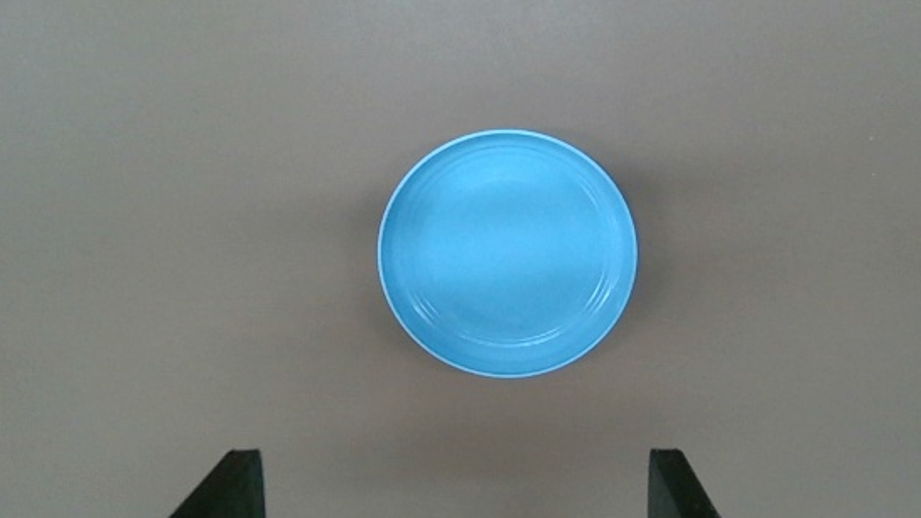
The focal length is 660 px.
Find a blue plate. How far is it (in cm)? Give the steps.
Location: (506, 238)
Opposite edges: (378, 253), (636, 253)
Apparent size = 636 - 378 = 258 px
Real size ≈ 19.6 cm
Distance from the camera = focal length × real size / apparent size = 660 × 19.6 / 258 = 50.1 cm
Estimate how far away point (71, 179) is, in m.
0.514
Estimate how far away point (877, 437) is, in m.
0.553
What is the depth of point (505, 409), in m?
0.554
